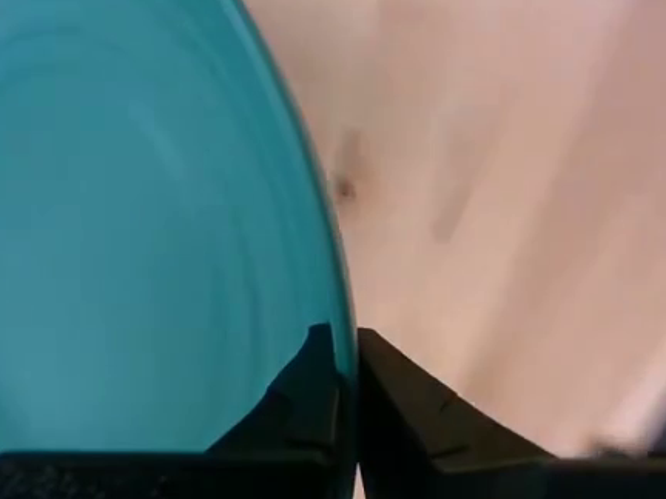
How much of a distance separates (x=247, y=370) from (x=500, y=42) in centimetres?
16.1

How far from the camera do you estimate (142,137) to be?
0.132 m

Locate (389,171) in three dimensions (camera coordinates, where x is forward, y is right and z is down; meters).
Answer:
(0.225, 0.024, -0.034)

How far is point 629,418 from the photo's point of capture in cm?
26.1

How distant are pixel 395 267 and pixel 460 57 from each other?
3.71 inches

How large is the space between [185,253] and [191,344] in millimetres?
26

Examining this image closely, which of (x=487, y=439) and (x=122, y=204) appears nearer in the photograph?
(x=487, y=439)

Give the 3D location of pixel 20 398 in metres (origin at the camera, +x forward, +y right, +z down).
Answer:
(0.164, -0.111, 0.053)

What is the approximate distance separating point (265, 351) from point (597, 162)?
16.8 cm

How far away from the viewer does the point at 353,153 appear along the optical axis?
223mm

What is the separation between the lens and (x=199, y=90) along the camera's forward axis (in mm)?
119

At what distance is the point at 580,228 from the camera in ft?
0.747

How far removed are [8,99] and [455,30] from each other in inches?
6.46

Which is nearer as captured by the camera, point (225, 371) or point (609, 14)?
point (225, 371)

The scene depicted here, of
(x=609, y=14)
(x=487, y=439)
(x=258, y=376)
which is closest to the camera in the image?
(x=487, y=439)

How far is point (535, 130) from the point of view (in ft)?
0.704

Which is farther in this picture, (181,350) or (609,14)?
(609,14)

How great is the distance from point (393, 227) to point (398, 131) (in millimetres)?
43

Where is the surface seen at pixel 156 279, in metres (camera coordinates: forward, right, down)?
(0.140, -0.051, 0.009)

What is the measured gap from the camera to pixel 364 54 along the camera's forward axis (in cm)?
20.9

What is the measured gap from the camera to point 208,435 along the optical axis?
13.5 centimetres

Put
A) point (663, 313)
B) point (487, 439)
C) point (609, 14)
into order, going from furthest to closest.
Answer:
point (663, 313)
point (609, 14)
point (487, 439)

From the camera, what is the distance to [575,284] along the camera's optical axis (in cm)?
23.7
